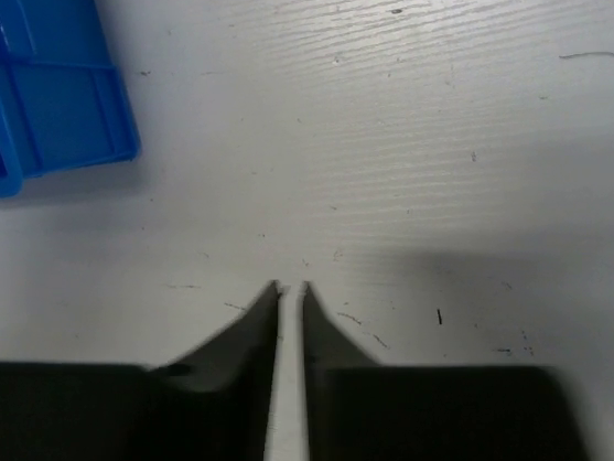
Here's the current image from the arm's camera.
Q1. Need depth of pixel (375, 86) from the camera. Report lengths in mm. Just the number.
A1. 206

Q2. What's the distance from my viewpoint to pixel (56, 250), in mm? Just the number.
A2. 343

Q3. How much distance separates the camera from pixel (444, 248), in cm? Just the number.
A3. 21.7

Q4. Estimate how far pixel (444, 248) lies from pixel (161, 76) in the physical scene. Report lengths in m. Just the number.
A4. 0.186

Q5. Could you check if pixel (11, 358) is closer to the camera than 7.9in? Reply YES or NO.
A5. NO

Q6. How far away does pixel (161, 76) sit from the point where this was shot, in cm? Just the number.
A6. 25.2

